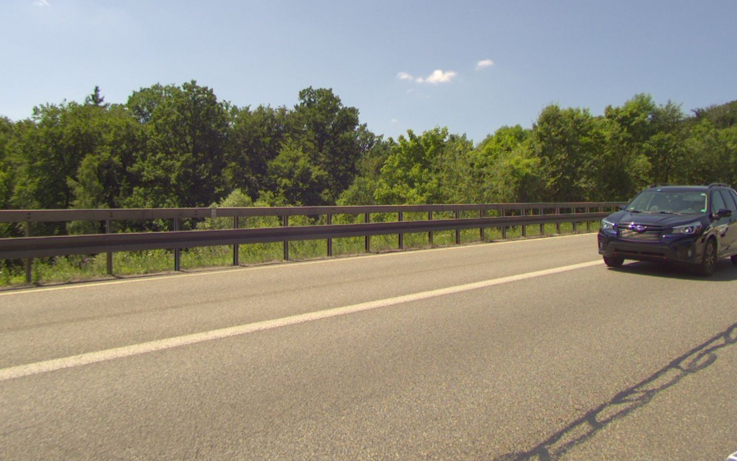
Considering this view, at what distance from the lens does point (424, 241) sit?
16.3 m

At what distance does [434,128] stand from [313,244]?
80.1 ft

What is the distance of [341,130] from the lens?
76.6m

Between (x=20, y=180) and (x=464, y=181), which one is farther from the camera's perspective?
(x=20, y=180)

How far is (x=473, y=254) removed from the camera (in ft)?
44.4

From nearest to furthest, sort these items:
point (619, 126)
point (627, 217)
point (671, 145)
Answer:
point (627, 217) → point (619, 126) → point (671, 145)

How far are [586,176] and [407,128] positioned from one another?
36.2ft

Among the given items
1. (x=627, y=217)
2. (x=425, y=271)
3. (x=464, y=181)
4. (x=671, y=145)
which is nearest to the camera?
(x=425, y=271)

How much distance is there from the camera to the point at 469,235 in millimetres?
18354

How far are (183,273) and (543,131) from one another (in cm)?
2941

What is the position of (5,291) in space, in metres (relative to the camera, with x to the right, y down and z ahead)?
(-5.20, 0.86, 7.37)

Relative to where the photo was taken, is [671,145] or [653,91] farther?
[653,91]

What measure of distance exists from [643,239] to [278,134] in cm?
6389

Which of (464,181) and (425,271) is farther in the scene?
(464,181)

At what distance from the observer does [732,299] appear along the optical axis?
27.5ft

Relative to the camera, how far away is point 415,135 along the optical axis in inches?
1404

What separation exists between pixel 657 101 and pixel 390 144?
1234 inches

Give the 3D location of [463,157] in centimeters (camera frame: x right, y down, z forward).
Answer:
(552, -414, 3247)

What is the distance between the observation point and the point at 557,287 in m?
9.05

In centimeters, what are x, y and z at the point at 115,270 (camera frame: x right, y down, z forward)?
(-471, 72, 973)

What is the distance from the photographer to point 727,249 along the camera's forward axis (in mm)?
11628

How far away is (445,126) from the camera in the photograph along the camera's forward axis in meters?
36.4

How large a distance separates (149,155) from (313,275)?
52841 mm
